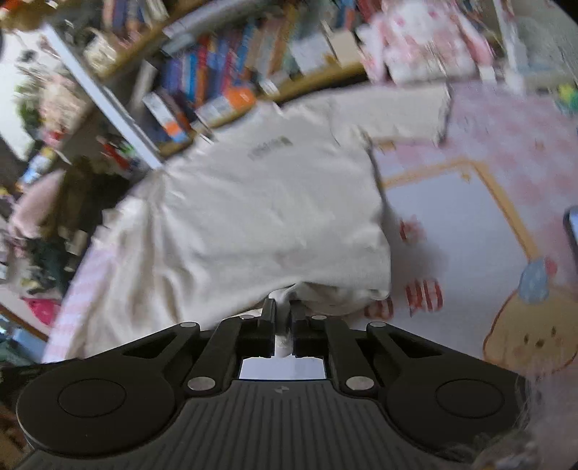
<question>For this image, determine the depth of the cartoon mat seen at (470,231). Use centimeters. Reply in plain English.</question>
<answer>That's 18.6 cm.</answer>
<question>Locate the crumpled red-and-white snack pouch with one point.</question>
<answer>I can't find the crumpled red-and-white snack pouch in this picture.</answer>
<question>Where in the image do you see the pink plush rabbit, and how far from the camera (in centimeters)?</question>
<answer>(426,43), 29.9 cm</answer>
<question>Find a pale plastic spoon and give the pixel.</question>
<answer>The camera can't see the pale plastic spoon from here.</answer>
